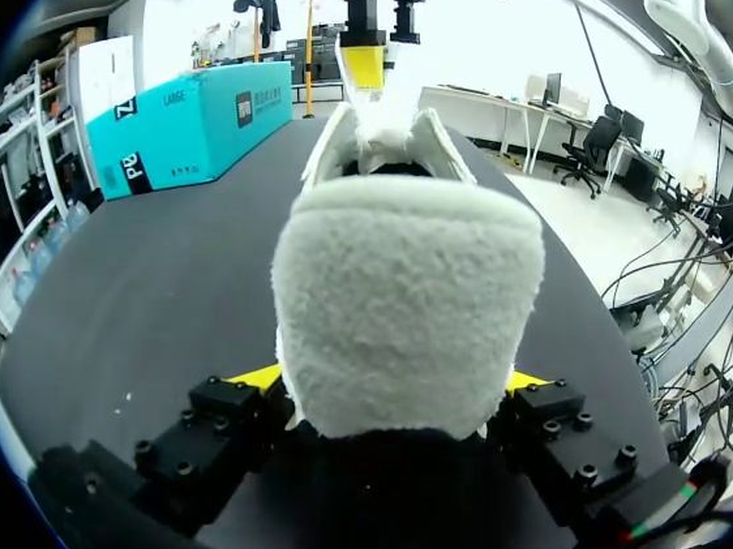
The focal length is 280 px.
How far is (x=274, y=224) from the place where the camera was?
23.7cm

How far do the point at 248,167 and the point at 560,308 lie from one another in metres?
0.406

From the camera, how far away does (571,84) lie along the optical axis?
212.2 cm

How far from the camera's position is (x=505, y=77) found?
7.432 ft

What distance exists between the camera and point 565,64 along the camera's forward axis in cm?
196.1

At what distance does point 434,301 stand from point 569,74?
4.102 meters

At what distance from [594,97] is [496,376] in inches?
174.50

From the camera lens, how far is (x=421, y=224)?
0.153 ft

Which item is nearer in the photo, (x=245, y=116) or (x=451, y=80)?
(x=245, y=116)

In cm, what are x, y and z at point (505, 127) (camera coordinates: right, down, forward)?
(166.9, -180.8, 269.1)

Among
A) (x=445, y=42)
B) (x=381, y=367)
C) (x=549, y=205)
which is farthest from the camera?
(x=445, y=42)

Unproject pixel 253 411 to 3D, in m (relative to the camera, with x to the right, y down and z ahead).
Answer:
(-0.036, 0.042, 0.073)

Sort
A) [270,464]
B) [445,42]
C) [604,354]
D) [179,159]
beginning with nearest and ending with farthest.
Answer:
[270,464], [604,354], [179,159], [445,42]

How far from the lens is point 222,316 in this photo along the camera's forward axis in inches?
6.33

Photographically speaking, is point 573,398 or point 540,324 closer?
point 573,398

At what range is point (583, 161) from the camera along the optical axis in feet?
6.750

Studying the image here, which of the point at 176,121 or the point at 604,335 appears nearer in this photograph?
the point at 604,335

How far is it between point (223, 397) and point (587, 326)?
0.221 meters

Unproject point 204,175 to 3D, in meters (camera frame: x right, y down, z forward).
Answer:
(-0.225, -0.132, 0.310)

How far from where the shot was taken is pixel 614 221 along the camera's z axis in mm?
1846

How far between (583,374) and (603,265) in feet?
6.288

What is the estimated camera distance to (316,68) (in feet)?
6.597
